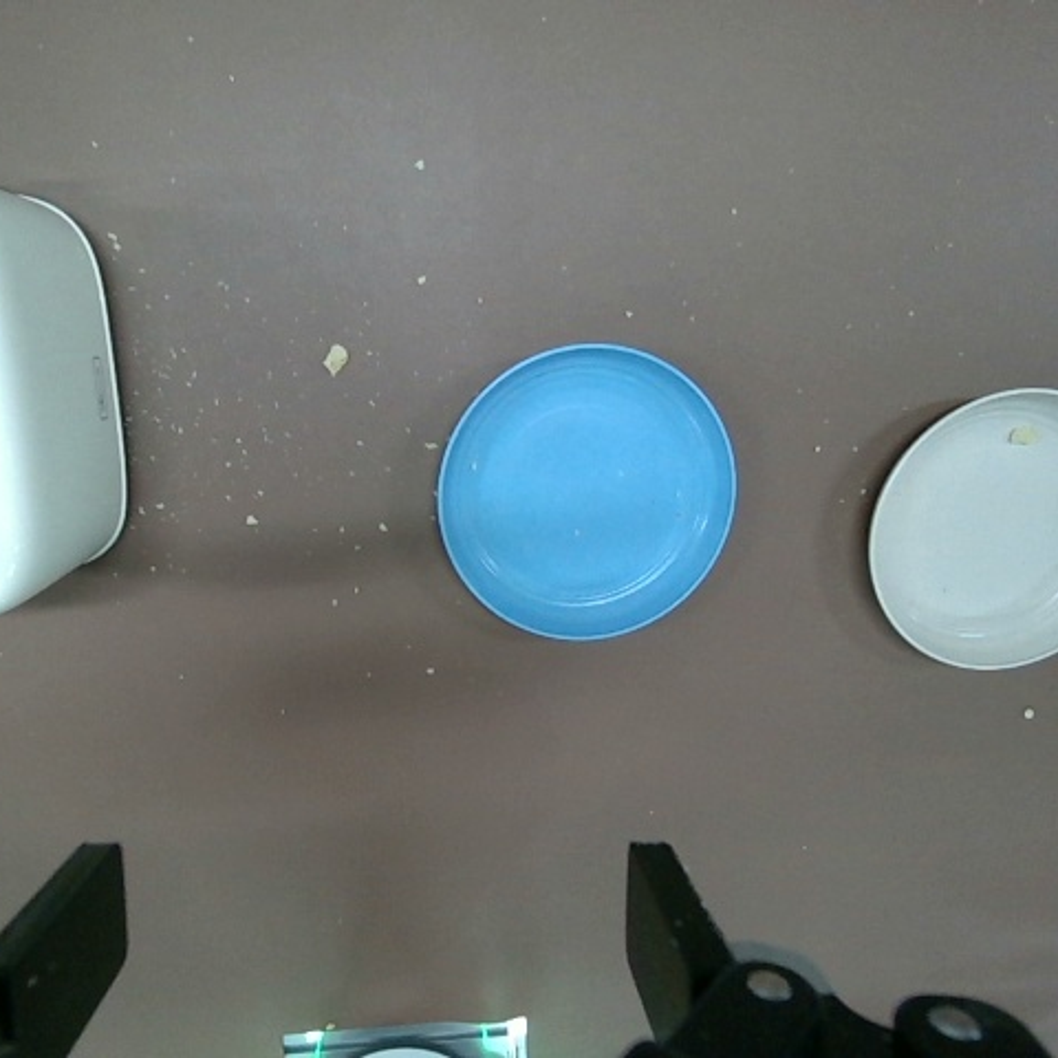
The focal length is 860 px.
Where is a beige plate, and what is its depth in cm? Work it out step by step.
Pixel: (1003, 530)
Opposite edges: (998, 393), (998, 668)
Span in pixels = 668 − 393 = 275 px
Real span ≈ 19.6 cm
Distance from the camera = focal length × real span ÷ span in pixels = 860 × 19.6 ÷ 275 = 61.3 cm
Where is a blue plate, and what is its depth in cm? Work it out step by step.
Pixel: (587, 492)
Opposite edges: (437, 492), (737, 492)
Span in pixels = 737 − 437 = 300 px
Real span ≈ 20.0 cm
Distance from the camera = focal length × real span ÷ span in pixels = 860 × 20.0 ÷ 300 = 57.3 cm
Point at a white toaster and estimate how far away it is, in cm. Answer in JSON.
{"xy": [29, 331], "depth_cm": 42.5}
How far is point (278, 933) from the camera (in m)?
0.66
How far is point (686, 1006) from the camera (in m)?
0.11
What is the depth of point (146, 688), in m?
0.61
